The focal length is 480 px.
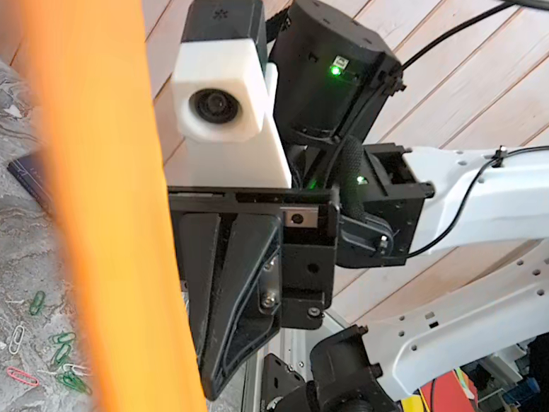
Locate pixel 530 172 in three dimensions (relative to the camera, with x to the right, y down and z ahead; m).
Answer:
(0.173, -0.018, 0.363)

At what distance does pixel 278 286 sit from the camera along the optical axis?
22.0 cm

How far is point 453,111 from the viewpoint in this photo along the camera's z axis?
691mm

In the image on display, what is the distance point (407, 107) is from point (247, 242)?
1.732 feet

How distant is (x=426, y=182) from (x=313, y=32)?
131mm

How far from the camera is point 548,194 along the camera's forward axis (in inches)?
14.18

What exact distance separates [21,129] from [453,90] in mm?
540

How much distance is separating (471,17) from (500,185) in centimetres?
36.4

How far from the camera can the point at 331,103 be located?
281mm

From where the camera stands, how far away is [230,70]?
17.9cm

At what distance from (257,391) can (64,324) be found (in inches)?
9.47

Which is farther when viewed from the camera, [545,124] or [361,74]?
[545,124]

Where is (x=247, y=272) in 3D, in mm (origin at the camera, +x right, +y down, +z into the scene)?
(-13, 28, 205)

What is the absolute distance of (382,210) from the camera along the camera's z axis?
1.075 ft

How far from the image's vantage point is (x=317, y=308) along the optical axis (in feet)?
0.82

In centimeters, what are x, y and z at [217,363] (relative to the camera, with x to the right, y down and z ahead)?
(-2.4, 6.0, 18.4)

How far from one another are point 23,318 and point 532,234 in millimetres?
404

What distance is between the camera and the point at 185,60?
0.18 metres

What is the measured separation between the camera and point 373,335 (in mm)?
479
